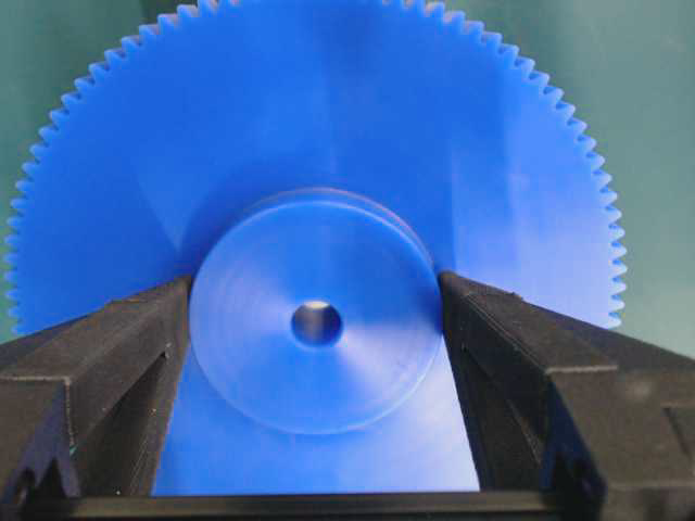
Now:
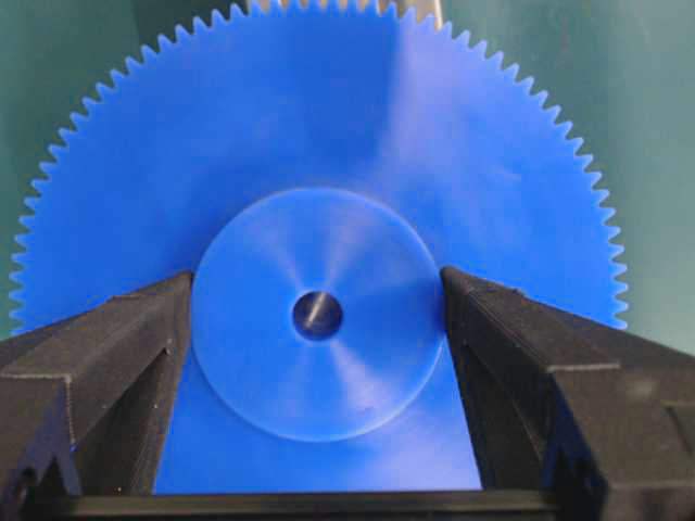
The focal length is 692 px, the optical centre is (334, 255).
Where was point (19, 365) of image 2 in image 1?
on the gripper
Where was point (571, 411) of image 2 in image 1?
on the gripper
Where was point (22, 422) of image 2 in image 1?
on the gripper
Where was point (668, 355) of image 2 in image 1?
on the gripper
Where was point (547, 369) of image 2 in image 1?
on the gripper
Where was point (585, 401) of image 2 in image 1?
on the gripper
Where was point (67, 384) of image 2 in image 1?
on the gripper
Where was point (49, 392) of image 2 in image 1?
on the gripper
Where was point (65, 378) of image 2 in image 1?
on the gripper
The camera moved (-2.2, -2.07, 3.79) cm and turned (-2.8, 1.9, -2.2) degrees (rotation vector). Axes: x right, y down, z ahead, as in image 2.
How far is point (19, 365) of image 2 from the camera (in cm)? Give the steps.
Match in image 1: it moves with the camera, so can't triangulate
Estimated depth ≈ 10.4 cm
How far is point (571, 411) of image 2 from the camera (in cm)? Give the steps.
Match in image 1: it moves with the camera, so can't triangulate
Estimated depth ≈ 8.9 cm
